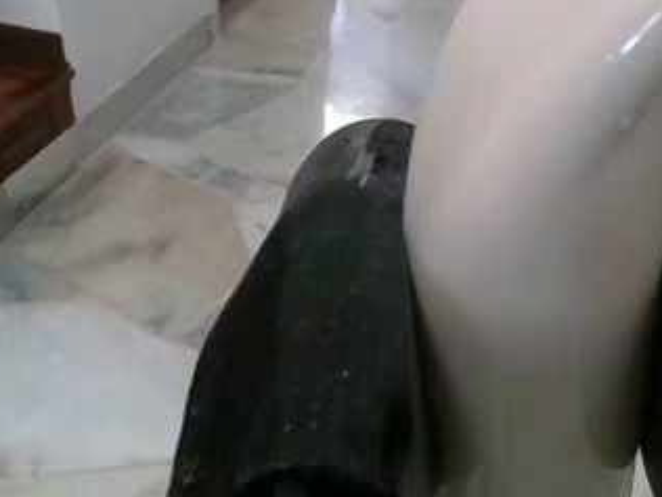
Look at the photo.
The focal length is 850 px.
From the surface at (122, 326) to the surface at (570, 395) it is 116.2 centimeters.
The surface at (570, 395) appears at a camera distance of 6.6 centimeters.
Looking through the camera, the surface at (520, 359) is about 6.3 centimeters away.
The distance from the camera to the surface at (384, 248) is 6.7 centimeters.
